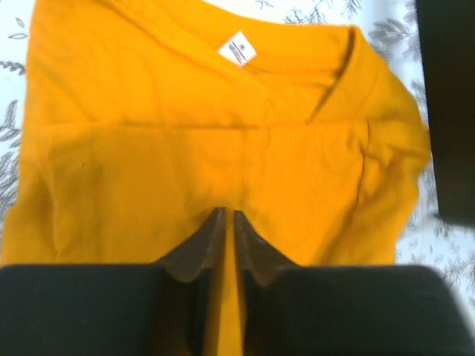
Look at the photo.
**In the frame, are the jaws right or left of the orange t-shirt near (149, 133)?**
right

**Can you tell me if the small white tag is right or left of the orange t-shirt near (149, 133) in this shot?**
right

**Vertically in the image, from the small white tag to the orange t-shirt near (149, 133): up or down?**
down

